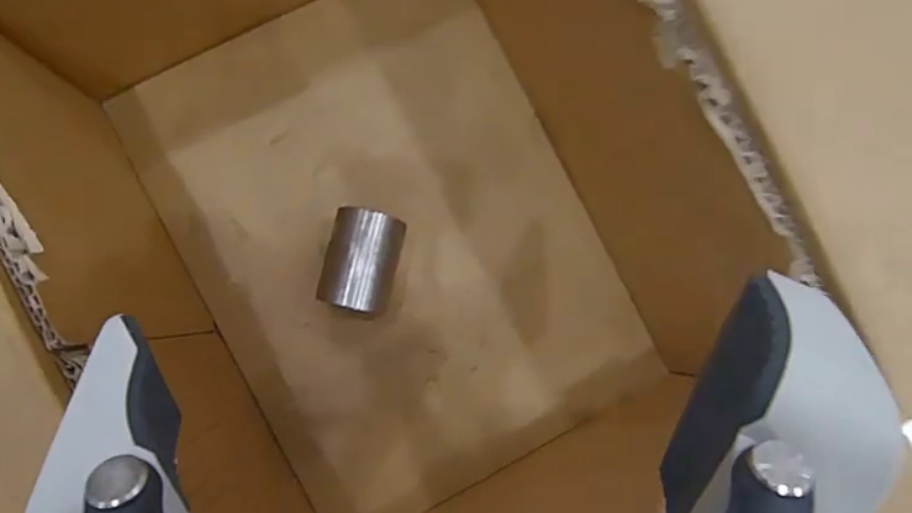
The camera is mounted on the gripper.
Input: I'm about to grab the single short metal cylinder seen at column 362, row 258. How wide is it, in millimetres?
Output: roughly 37 mm
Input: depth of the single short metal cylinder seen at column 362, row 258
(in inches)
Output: roughly 11.7 in
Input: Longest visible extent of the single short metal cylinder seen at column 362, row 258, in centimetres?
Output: roughly 5.3 cm
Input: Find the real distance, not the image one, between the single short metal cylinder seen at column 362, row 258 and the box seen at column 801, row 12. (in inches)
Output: roughly 8.3 in
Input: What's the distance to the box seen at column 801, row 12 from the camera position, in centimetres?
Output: roughly 19.6 cm
